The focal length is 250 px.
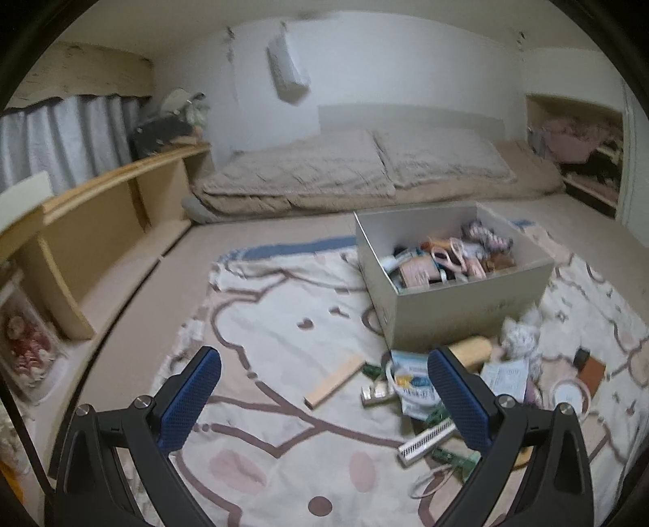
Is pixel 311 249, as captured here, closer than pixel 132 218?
Yes

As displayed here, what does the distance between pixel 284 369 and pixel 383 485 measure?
19.9cm

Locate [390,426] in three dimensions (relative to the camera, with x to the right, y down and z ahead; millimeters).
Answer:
(77, 167, 238)

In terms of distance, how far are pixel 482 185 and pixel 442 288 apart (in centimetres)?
88.0

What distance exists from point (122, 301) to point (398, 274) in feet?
1.99

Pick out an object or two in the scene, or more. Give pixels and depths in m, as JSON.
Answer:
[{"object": "cartoon-print blanket", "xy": [284, 324], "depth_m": 0.395}, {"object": "pale wooden block", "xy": [334, 381], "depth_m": 0.294}, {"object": "printed snack packet", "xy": [413, 385], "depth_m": 0.256}, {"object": "white comb-like strip", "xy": [425, 440], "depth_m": 0.199}, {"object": "green circuit board", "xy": [456, 460], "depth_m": 0.174}]

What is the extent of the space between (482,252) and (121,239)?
1.11 m

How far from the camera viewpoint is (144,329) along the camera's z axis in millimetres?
400

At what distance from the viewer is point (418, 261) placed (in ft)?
1.29

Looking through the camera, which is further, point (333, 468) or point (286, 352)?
point (286, 352)

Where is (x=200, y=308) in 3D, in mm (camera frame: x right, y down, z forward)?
(-209, 52, 390)

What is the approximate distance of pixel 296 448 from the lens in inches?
8.80

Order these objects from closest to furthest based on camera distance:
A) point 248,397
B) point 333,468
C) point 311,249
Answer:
point 333,468 < point 248,397 < point 311,249

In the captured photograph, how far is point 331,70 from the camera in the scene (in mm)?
885

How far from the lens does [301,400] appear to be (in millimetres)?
279

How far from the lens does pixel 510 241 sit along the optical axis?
14.64 inches

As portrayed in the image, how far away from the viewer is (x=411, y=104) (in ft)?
3.25

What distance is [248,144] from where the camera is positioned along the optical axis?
1068mm
